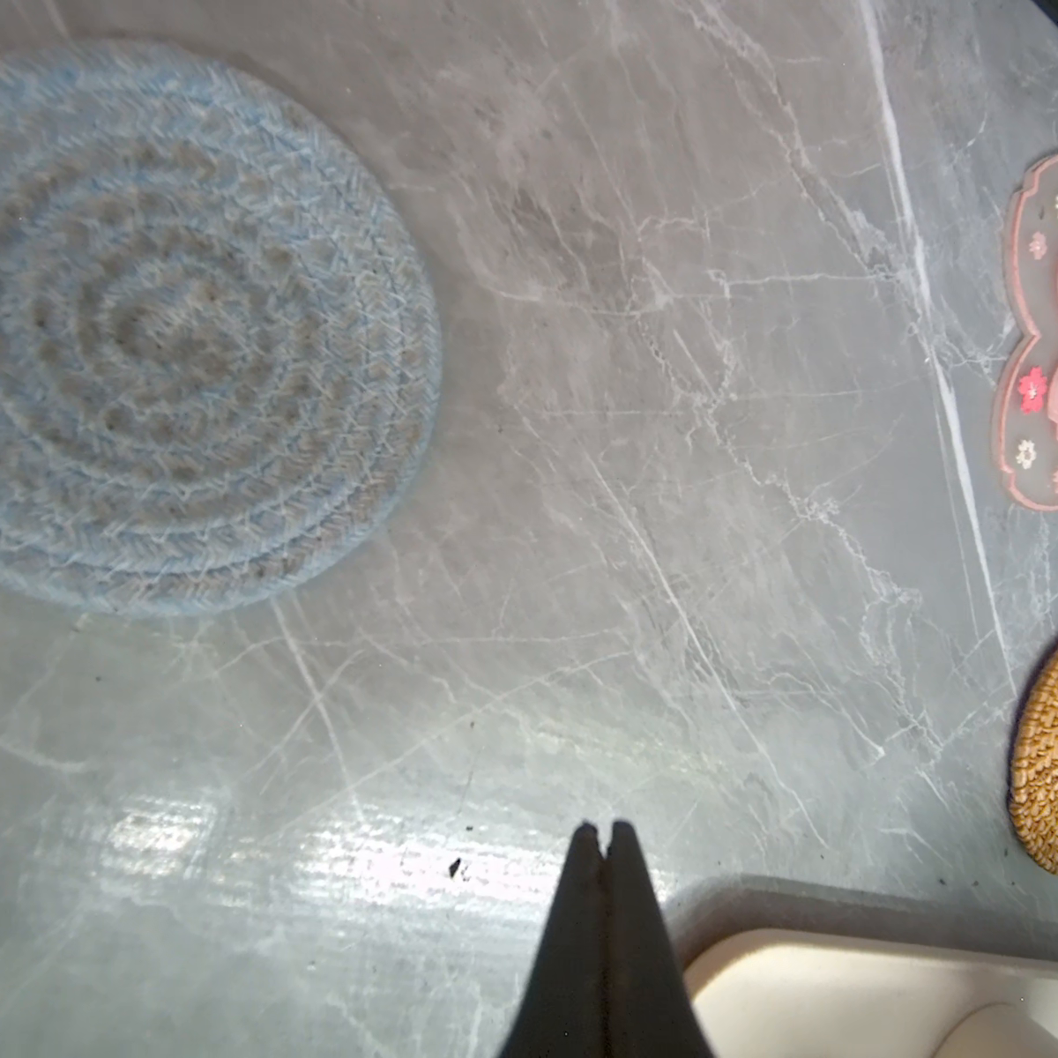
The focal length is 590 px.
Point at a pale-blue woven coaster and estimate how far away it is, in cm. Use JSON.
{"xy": [117, 329], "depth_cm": 11.8}
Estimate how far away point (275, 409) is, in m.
0.129
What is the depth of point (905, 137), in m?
0.188
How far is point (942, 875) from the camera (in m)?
0.232
